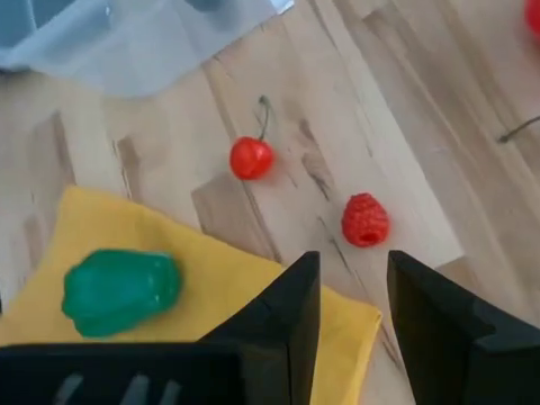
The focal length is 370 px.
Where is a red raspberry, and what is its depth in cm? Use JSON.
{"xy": [366, 219], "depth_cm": 17.4}
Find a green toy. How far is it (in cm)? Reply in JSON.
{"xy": [123, 285], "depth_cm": 18.4}
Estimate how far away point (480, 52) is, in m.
0.189
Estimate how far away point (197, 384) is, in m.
0.036
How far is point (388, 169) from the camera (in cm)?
19.4
